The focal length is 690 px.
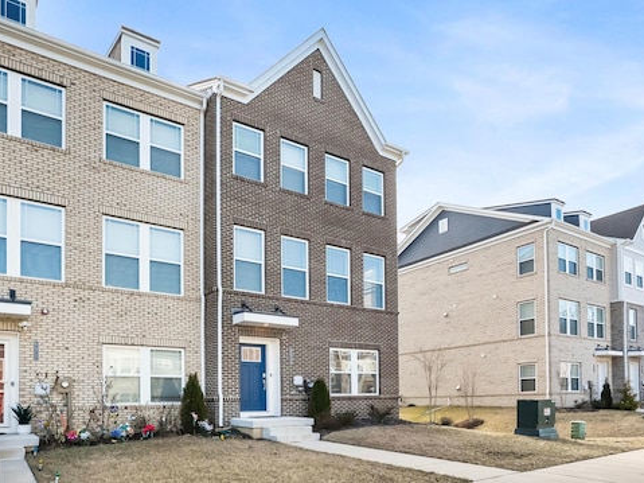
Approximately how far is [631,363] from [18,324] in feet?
106

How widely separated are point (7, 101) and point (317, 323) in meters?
9.99

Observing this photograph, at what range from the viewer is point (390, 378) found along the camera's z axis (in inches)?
880

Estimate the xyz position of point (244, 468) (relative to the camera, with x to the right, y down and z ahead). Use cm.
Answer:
(-133, 388, 1189)

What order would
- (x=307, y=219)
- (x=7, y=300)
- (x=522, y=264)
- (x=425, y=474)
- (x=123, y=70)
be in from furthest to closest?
(x=522, y=264) > (x=307, y=219) > (x=123, y=70) > (x=7, y=300) > (x=425, y=474)

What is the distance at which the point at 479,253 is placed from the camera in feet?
116

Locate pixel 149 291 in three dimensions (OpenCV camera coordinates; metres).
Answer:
(-4.26, 1.23, 17.40)

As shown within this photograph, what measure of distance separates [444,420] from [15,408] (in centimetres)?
1630

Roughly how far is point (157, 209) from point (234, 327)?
363 centimetres

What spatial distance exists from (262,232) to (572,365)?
1994cm

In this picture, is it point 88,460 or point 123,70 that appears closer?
point 88,460

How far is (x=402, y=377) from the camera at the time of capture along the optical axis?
3937 centimetres

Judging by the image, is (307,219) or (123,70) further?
(307,219)

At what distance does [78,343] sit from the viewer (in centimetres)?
1586

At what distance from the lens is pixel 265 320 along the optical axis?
720 inches

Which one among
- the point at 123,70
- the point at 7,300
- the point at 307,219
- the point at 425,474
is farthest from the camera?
the point at 307,219

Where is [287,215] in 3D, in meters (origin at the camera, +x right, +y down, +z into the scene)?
(-1.01, -0.74, 20.12)

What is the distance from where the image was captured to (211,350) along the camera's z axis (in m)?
18.0

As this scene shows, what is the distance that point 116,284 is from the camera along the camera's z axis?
16.8 m

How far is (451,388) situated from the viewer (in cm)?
3587

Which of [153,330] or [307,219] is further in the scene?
[307,219]

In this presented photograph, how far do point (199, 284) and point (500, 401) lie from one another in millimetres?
19866

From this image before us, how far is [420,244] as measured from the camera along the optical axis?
40.3 meters
